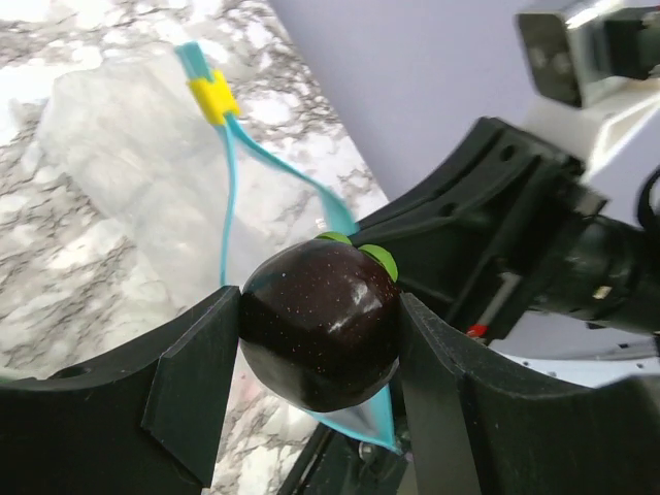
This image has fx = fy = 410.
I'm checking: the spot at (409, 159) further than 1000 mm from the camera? No
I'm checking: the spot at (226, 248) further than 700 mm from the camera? No
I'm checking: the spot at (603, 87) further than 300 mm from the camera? No
